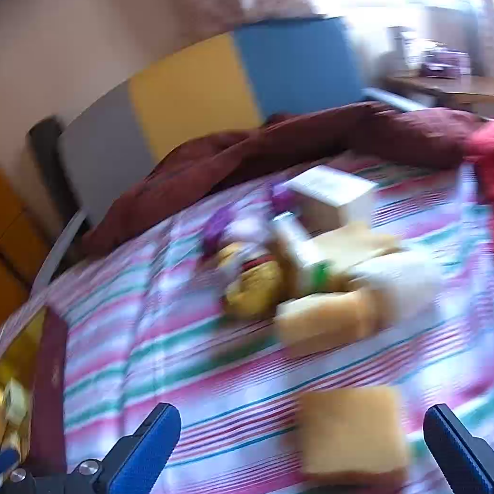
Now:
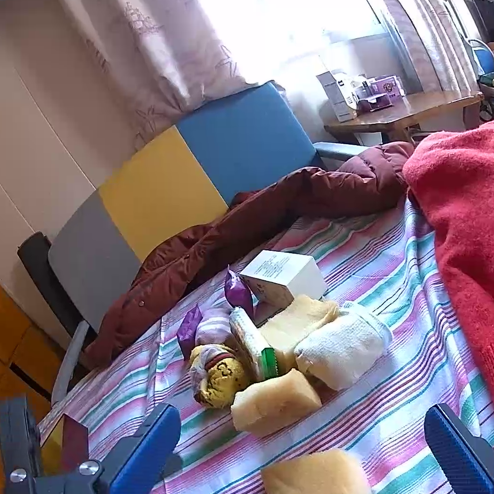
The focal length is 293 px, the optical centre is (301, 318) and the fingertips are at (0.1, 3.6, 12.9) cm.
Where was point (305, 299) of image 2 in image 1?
[360, 225]
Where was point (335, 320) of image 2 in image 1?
[394, 254]
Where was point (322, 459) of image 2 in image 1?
[361, 397]
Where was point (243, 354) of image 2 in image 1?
[285, 264]
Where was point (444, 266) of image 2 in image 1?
out of view
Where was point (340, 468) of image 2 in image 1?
[377, 410]
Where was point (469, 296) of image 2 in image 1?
out of view
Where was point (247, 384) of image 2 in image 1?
[288, 295]
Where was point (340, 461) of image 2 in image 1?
[379, 403]
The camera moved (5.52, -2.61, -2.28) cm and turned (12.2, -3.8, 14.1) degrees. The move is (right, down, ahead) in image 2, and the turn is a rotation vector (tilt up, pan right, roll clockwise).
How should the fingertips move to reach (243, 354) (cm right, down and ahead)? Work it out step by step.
In image 1: (285, 264)
Lens distortion: small
With the camera's turn undone = (285, 264) rotated by (-12.2, 3.8, -14.1) degrees = (300, 329)
Shift in x = 300 − 243 = 57 px
Pixels from centre = 300 − 301 = -1 px
Depth = (focal length × move right − pixels from centre × move ahead) / shift = (293 × 5.52 − (-1) × (-2.28)) / 57 = (1617.36 − 2.28) / 57 = 1615.08 / 57 = 28.3 cm
Right of the camera = (x − centre x) × depth / focal length = (243 − 301) × 28.3 / 293 = -5.6 cm
Down from the camera = (y − centre y) × depth / focal length = (354 − 318) × 28.3 / 293 = 3.5 cm
From the fingertips = (right, down, depth) − fingertips = (-5.6, 3.5, 28.3) − (0.1, 3.6, 12.9) = (-5.7, -0.1, 15.4) cm
Between the fingers? no
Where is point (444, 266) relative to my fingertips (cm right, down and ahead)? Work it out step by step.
In image 1: out of view, so can't triangulate
Estimated depth ≈ 25.8 cm
Right of the camera ≈ 14.0 cm
Down from the camera ≈ -5.0 cm
From the fingertips = (right, down, depth) − fingertips = (14.0, -5.0, 25.8) − (0.1, 3.6, 12.9) = (13.9, -8.6, 12.9) cm
Between the fingers? no
